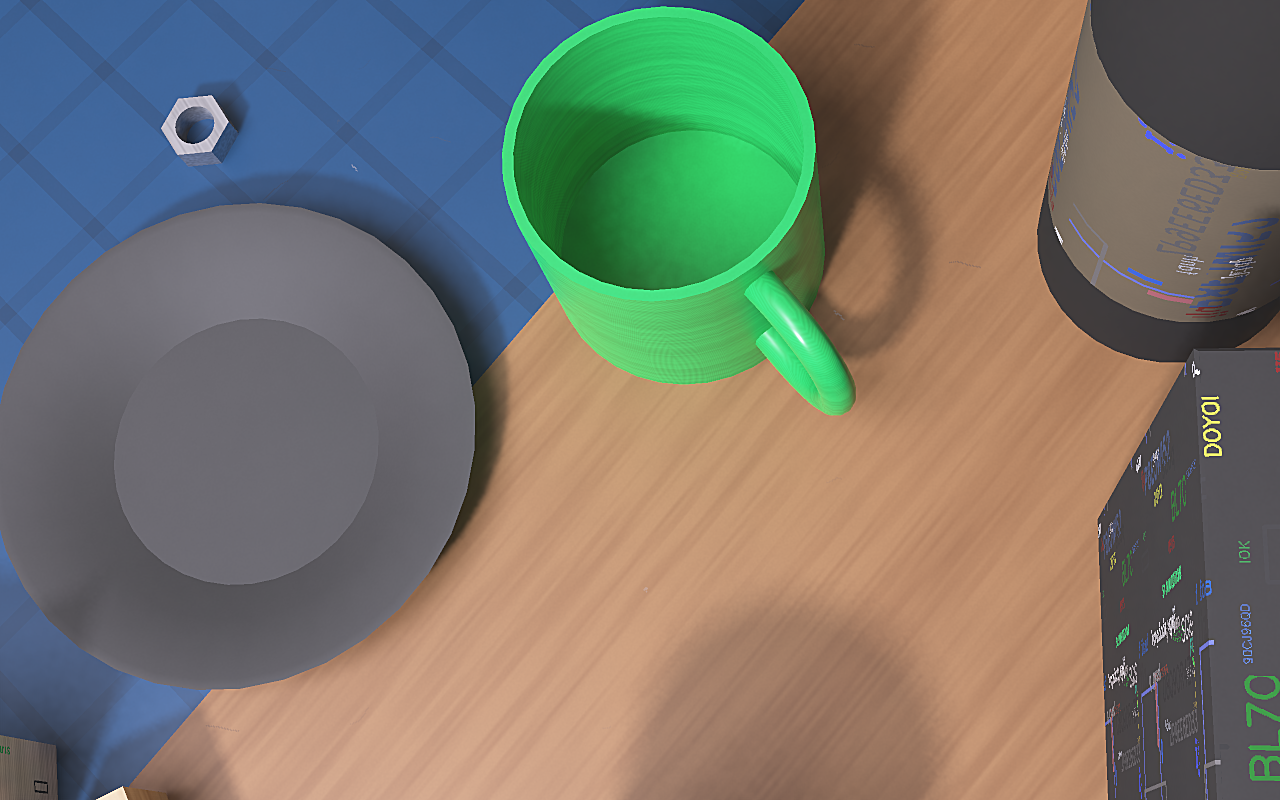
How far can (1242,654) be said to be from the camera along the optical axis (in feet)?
1.153

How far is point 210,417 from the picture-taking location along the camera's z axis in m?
0.572

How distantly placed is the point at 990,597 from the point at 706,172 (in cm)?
15.4

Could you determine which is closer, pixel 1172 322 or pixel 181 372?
pixel 1172 322

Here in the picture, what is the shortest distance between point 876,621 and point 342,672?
157mm

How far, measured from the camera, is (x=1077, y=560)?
1.748ft

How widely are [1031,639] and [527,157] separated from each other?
0.196 meters

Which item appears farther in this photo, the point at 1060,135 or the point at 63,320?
the point at 63,320

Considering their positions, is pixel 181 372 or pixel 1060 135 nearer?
pixel 1060 135

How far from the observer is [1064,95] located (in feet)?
1.866

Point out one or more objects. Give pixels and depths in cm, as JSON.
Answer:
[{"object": "mug", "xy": [677, 200], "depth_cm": 57.1}]

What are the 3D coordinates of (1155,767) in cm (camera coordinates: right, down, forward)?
(11.7, 8.3, 42.4)

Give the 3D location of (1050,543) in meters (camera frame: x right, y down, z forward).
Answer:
(0.117, 0.041, 0.535)

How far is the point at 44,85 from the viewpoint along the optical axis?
61.5 cm

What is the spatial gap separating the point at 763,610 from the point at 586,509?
0.060 meters

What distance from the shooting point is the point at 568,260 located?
0.571 meters

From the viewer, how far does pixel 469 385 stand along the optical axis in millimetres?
550

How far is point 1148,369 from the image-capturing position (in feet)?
1.785
